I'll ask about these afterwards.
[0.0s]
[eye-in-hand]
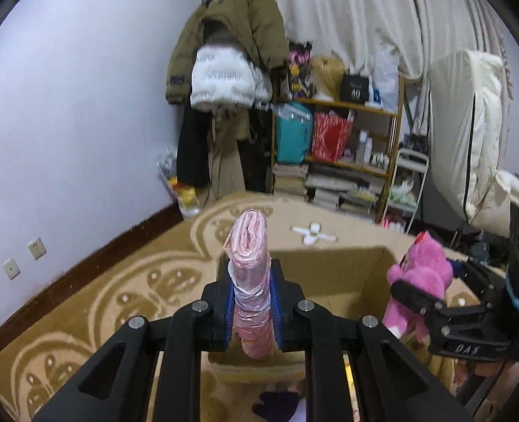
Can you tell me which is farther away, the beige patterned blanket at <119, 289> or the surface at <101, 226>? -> the surface at <101, 226>
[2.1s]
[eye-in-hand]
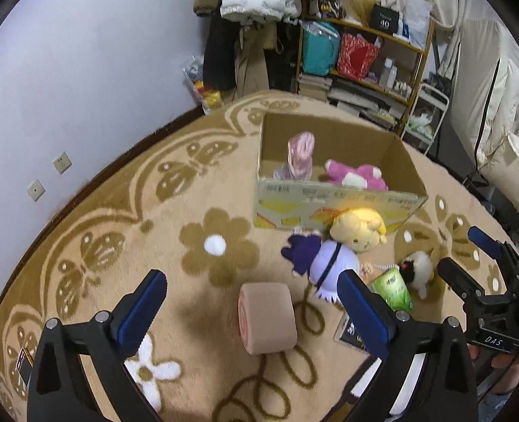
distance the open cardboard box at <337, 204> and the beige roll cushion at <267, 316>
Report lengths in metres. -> 0.154 m
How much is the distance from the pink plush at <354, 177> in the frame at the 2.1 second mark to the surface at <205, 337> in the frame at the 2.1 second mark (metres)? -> 0.319 m
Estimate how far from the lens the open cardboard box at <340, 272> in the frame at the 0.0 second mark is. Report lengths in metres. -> 0.289 m
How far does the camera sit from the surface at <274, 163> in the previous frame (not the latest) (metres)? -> 1.175 m
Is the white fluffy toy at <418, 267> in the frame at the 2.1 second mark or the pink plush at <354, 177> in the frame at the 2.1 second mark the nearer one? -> the white fluffy toy
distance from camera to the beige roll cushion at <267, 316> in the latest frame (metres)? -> 0.193 m
